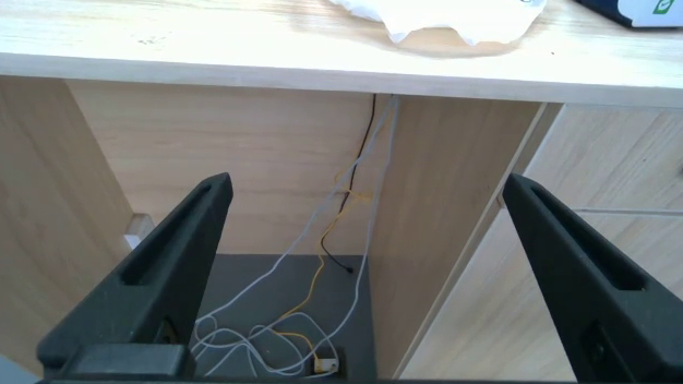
### Let me know the depth of the spot at (359, 332).
a) 1077mm
b) 1658mm
a

### Report the depth value at the spot at (613, 338).
a) 79mm
b) 152mm
a

### What's the distance from my viewpoint to the spot at (228, 162)?
a) 605mm
b) 1500mm
c) 953mm
c

